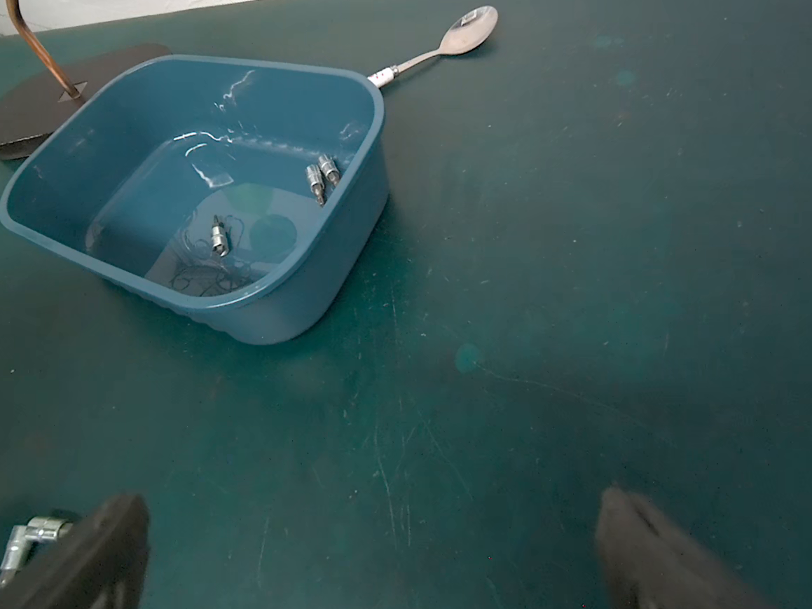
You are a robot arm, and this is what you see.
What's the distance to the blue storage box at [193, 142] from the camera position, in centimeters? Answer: about 39.4 cm
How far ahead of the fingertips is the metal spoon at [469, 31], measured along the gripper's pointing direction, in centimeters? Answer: about 36.4 cm
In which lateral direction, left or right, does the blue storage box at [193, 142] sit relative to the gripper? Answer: left
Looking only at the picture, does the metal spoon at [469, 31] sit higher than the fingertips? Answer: yes
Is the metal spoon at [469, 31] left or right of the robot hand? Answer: right
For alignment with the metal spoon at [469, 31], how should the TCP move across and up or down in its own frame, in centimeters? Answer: right by 8.9 cm and up by 6.9 cm
